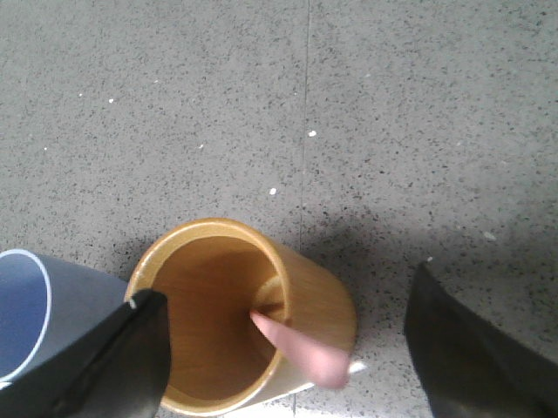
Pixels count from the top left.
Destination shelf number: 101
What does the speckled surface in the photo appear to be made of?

It appears to be made of stone or a stone-like material.

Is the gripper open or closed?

The gripper is open.

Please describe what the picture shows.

The picture shows an orange-tan cup with a pink object at its rim, beside a partly visible blue cup on a speckled grey surface, with two blurred dark gripper fingers in the foreground.

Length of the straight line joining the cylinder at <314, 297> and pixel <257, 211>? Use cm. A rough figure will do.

The Euclidean distance from the cylinder at <314, 297> to pixel <257, 211> measures 15 cm.

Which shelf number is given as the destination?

Shelf number 101

